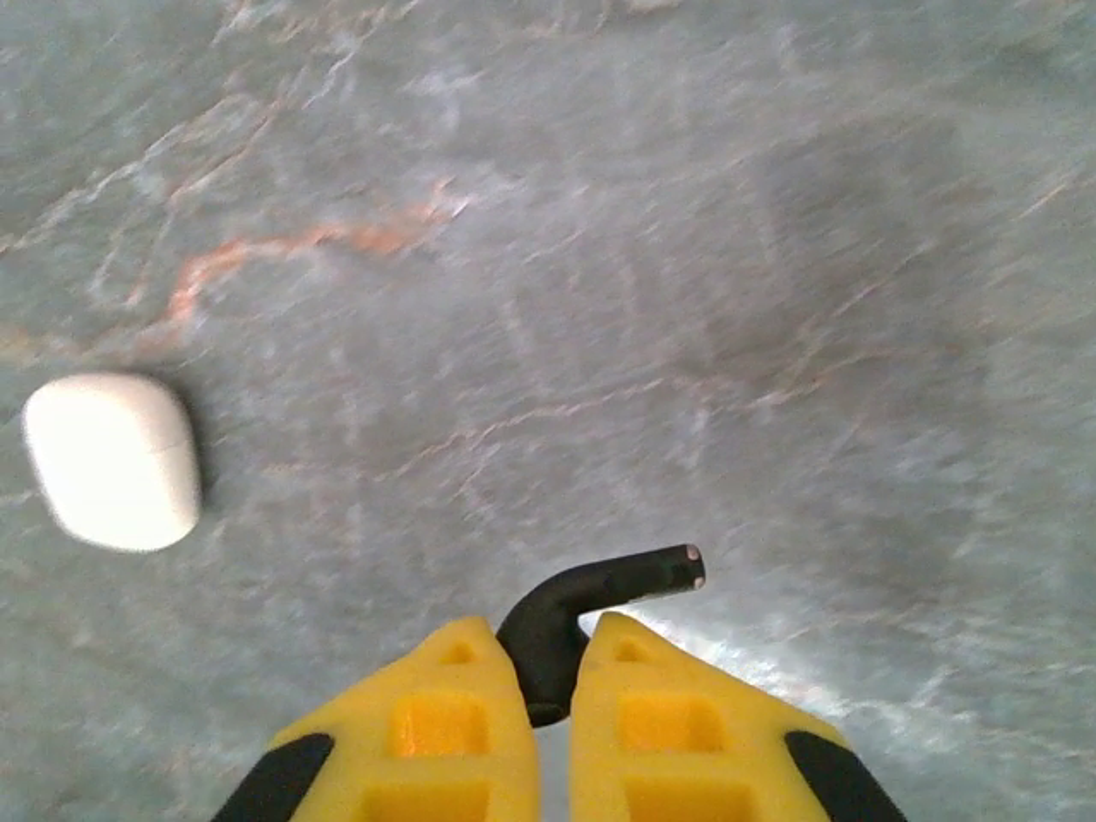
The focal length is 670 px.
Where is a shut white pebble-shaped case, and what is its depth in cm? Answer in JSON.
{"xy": [112, 458], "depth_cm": 16.3}
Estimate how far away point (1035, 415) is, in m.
0.102
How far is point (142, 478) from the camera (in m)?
0.162
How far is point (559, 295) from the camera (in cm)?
12.6
